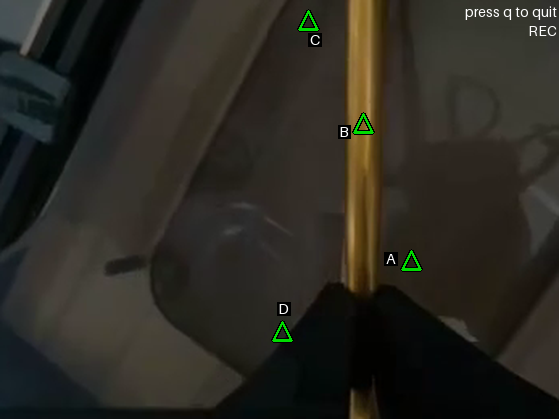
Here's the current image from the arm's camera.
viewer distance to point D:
7.1 inches
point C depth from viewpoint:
6.7 inches
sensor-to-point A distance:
6.5 inches
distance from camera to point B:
3.7 inches
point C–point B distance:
3.5 inches
